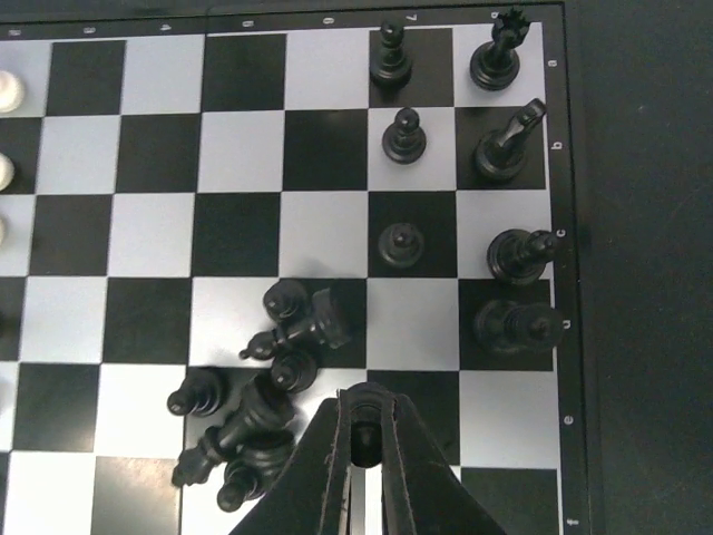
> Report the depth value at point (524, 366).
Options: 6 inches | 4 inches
6 inches
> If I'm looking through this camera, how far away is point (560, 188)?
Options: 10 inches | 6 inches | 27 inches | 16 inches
6 inches
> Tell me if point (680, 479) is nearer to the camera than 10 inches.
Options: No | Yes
Yes
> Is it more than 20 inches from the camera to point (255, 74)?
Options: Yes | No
No
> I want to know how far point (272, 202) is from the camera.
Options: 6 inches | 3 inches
6 inches
